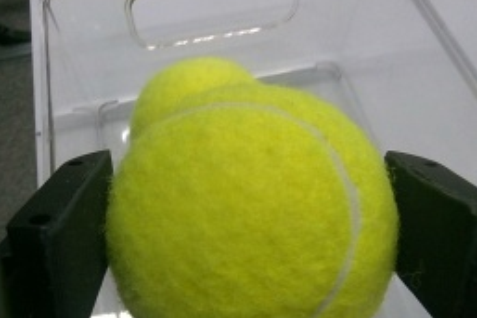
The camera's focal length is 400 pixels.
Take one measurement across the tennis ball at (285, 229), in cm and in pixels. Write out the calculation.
True size ≈ 6.6 cm
Opposite edges: (108, 229), (396, 229)
Size in the image = 396 − 108 = 288 px
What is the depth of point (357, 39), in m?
0.260
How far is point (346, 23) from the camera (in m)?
0.267
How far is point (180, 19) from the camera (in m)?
0.271
